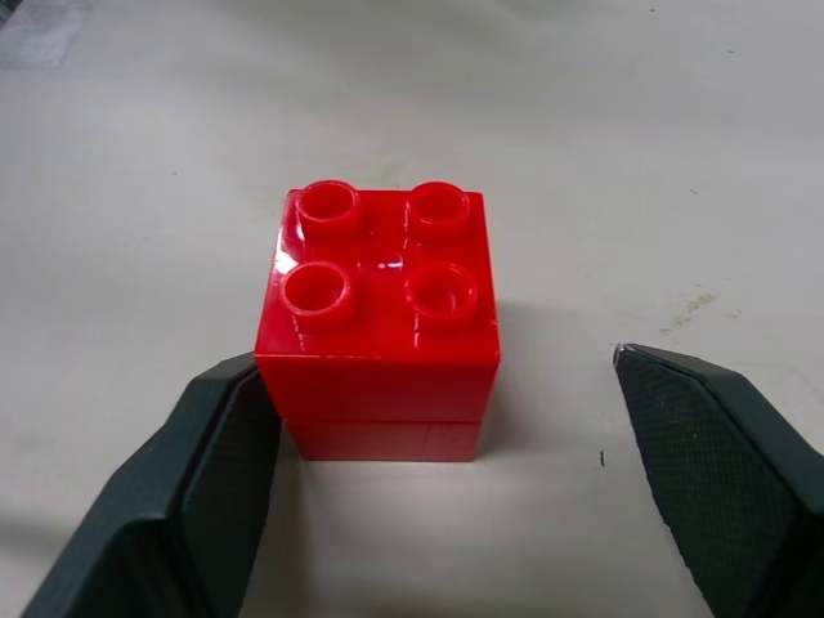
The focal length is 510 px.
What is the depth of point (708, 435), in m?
0.07
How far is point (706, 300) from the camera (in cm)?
11.6
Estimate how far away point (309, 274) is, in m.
0.07
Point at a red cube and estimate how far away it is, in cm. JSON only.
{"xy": [379, 348], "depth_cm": 7.1}
